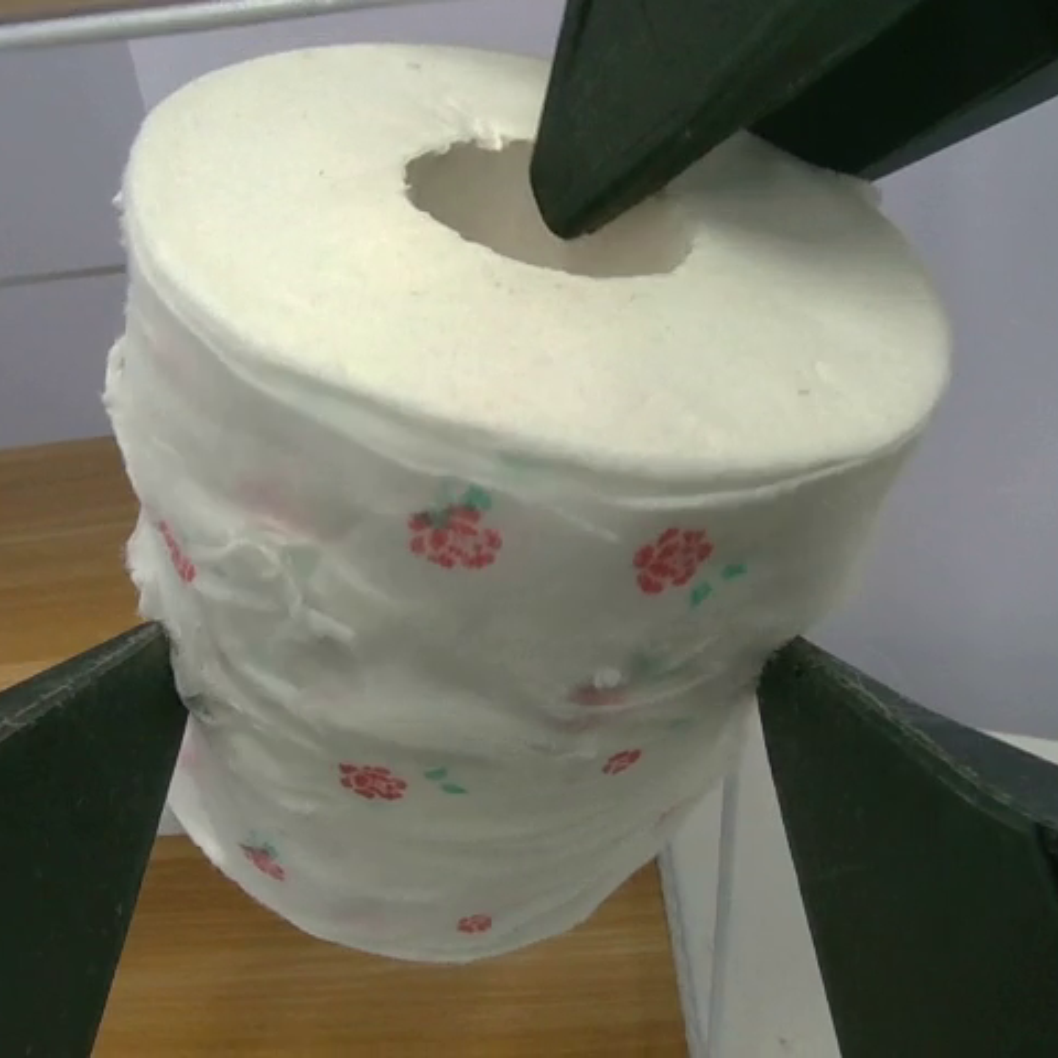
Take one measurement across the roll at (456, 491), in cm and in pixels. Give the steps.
Real span ≈ 10.7 cm
Edge pixels: (299, 924), (549, 236)
Span in pixels = √((549 − 299)² + (924 − 236)²) = 732 px
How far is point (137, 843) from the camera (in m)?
0.129
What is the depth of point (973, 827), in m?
0.082
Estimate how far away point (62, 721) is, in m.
0.108
